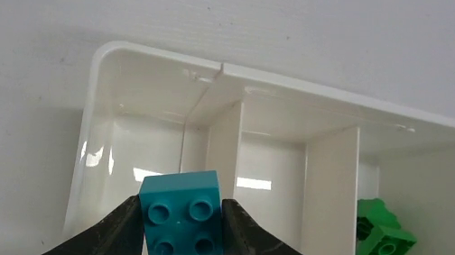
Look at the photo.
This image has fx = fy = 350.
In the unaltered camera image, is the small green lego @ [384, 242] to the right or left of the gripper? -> right
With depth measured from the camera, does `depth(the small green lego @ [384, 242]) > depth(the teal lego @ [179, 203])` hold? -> yes
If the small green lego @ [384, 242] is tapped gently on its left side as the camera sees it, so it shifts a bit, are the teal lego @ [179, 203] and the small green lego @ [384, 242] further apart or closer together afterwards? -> further apart
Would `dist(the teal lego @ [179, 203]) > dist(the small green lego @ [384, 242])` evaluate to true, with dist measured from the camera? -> no
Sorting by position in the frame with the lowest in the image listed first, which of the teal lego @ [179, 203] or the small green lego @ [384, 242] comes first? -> the small green lego
